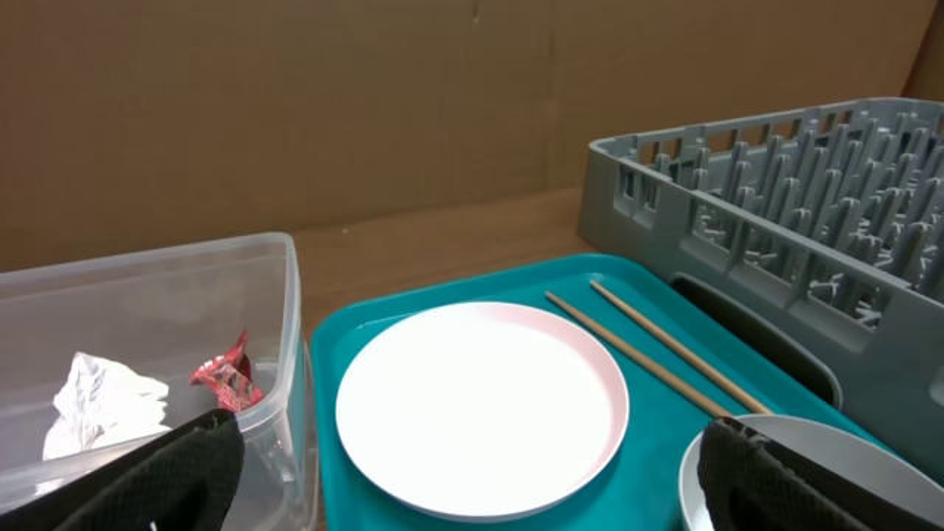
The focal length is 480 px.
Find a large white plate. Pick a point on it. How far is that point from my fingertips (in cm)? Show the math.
Where the fingertips would meet: pixel (468, 437), depth ≈ 9.5 cm
Large white plate: pixel (483, 397), depth ≈ 32.4 cm
Forward = object depth - fingertip depth = 32.4 - 9.5 = 22.9 cm
Right of the fingertips ≈ 0.8 cm
Down from the fingertips ≈ 5.4 cm
Distance = √(forward² + right² + down²) = √(22.9² + 0.8² + 5.4²) = 23.5 cm
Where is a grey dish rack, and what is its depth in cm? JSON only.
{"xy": [775, 207], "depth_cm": 51.6}
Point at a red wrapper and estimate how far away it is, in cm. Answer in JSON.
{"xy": [224, 373], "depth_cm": 28.4}
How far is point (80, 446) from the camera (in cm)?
25.7
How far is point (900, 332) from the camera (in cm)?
25.9
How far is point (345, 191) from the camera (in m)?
0.586
